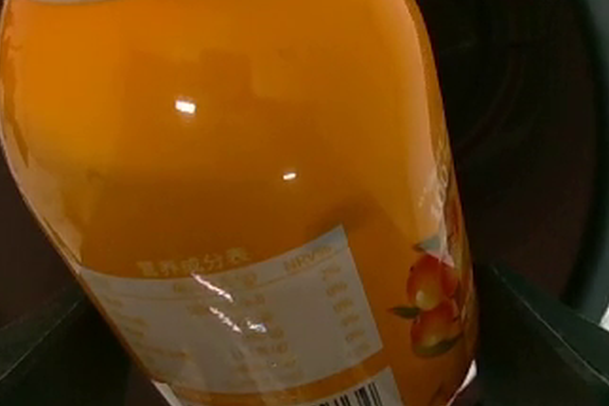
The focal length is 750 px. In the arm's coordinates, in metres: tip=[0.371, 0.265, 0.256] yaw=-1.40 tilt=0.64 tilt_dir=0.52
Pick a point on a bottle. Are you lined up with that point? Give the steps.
Bottle: pixel (220, 118)
Going straight down, the gripper lands at: (302, 273)
Gap right in the picture ≈ 0.005 m, ignoring height (the point only appears left of the landing spot because of the viewpoint)
Gap up in the picture ≈ 0.043 m
Picture right, in the arm's axes = (cos(yaw), sin(yaw)) = (cos(-1.40), sin(-1.40)) = (0.170, -0.985)
Picture up, in the arm's axes = (-sin(yaw), cos(yaw)) = (0.985, 0.170)
Move = gap right × picture right + gap up × picture up = 0.005 × (0.170, -0.985) + 0.043 × (0.985, 0.170) = (0.043, 0.002) m
Goal = tip + move = (0.371, 0.265) + (0.043, 0.002) = (0.414, 0.267) m
Distance to move = √(0.043² + 0.002²) = 0.043 m
Lined up (within 0.02 m)? 0.043 ≥ 0.02, so no
